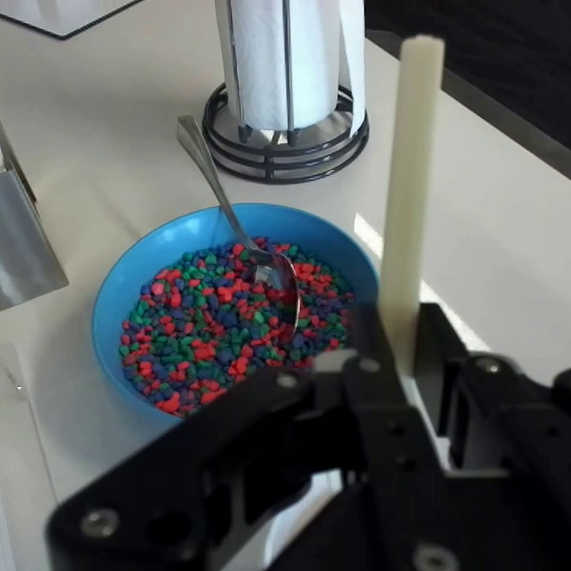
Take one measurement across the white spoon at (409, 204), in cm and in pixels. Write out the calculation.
Actual span: about 1.1 cm
Edge pixels: (386, 202), (428, 206)
Span in the image = sqrt((428 - 386)^2 + (206 - 202)^2) = 42 px
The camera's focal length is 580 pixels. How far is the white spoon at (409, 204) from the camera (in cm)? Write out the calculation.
Depth = focal length * actual span / span in the image = 580 * 1.1 / 42 = 15.2 cm
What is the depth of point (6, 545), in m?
0.319
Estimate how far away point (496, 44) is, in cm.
226.1
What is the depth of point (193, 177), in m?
0.541
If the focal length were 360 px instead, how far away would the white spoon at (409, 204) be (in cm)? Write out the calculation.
Depth = focal length * actual span / span in the image = 360 * 1.1 / 42 = 9.4 cm
